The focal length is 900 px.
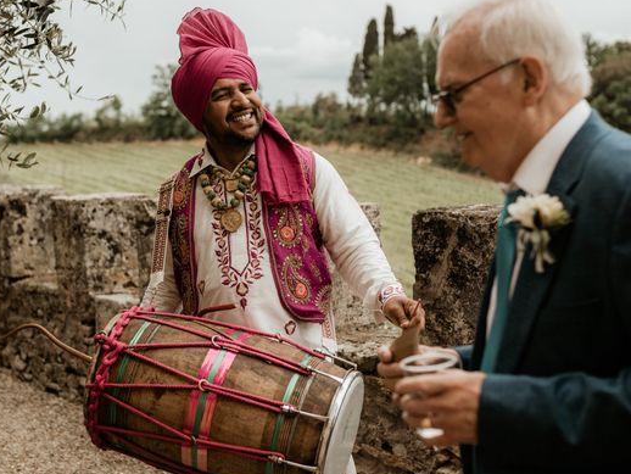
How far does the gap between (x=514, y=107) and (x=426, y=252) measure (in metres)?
2.29

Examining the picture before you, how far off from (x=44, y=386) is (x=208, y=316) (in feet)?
16.8

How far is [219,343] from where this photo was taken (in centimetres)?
277

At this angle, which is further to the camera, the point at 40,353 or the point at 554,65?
the point at 40,353

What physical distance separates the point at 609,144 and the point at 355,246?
5.20ft

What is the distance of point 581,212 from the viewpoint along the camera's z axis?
157 centimetres

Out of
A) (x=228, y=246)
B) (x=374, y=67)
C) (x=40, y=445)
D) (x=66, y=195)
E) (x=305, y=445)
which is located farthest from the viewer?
(x=374, y=67)

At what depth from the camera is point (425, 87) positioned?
1402 inches

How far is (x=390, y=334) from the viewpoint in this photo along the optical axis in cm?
500

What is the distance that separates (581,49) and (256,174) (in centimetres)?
163

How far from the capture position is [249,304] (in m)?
3.02

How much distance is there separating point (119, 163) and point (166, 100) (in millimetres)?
2683

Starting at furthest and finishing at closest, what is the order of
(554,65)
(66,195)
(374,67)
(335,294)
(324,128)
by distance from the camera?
(374,67)
(324,128)
(66,195)
(335,294)
(554,65)

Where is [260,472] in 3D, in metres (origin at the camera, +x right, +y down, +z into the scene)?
(-0.16, 0.68, 2.61)

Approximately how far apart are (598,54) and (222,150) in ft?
134

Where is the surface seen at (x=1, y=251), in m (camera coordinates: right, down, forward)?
(-2.78, 0.13, 8.03)

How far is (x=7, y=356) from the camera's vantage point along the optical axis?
326 inches

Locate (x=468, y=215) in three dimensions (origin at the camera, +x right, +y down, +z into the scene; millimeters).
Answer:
(637, -91, 3764)

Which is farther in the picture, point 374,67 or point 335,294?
point 374,67

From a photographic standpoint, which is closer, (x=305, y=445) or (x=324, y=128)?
(x=305, y=445)

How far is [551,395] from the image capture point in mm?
1528

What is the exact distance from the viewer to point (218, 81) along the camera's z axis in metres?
3.07

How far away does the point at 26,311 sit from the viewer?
796cm
